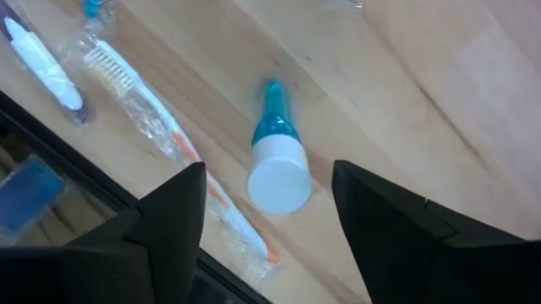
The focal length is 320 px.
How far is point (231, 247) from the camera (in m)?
0.240
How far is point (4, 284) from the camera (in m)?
0.033
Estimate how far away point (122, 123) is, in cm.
20.5
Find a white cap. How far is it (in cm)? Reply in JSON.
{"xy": [279, 181], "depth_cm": 11.2}
